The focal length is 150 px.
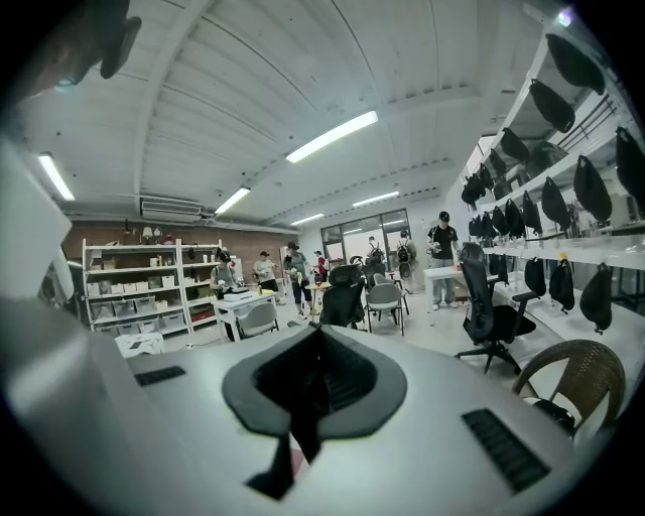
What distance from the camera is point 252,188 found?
2735 mm

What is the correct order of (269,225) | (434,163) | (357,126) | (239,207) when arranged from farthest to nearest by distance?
(269,225)
(239,207)
(434,163)
(357,126)

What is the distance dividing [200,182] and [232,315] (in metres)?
2.490

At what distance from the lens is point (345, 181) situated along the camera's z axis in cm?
332.9

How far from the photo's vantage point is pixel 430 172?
106.49 inches

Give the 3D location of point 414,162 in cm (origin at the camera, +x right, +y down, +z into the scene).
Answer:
(195.0, -186.6, 262.3)

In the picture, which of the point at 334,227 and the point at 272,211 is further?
the point at 334,227

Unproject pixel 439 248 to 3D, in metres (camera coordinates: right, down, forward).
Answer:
(2.035, -0.056, 2.228)

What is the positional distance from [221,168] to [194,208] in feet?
4.709

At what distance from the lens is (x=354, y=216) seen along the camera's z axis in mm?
4913

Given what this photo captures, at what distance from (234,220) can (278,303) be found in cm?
291.7

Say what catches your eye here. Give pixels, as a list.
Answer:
- black strip [272, 478]

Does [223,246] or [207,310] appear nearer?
[207,310]

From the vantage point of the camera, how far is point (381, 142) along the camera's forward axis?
2.053 meters

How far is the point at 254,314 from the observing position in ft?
5.071

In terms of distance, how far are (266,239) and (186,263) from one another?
281.0 centimetres

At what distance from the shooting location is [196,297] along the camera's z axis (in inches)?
108.38

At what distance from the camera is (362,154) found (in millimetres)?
2362
